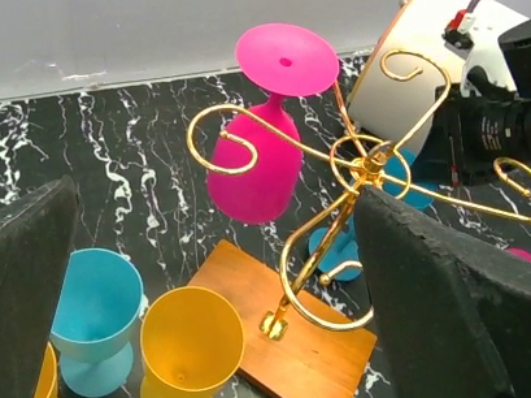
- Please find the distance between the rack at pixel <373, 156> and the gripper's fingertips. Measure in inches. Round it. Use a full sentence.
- Distance from the claw tips to the rack at pixel <373, 156> is estimated at 8 in.
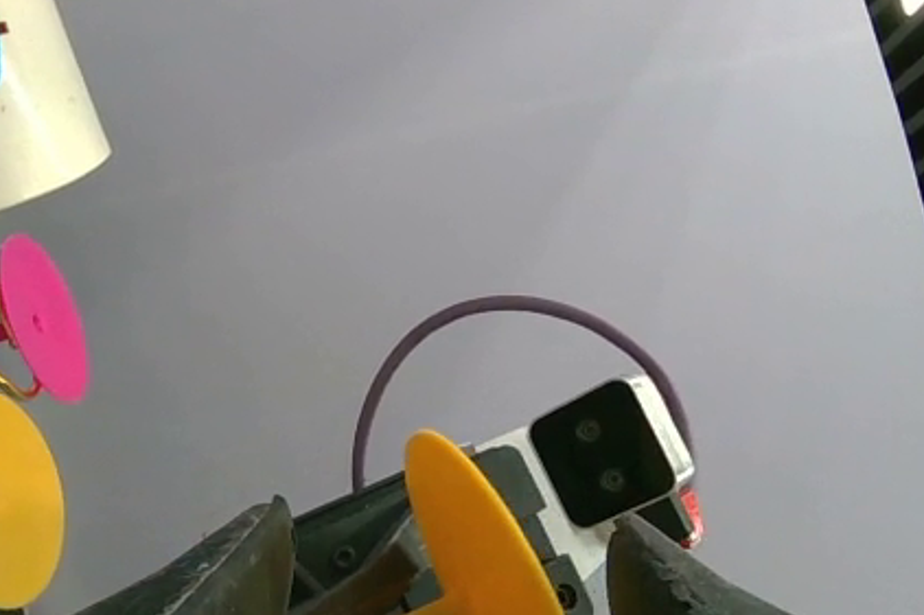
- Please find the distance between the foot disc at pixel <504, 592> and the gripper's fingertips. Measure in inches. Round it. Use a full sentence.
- Distance from the claw tips to the foot disc at pixel <504, 592> is estimated at 1 in.
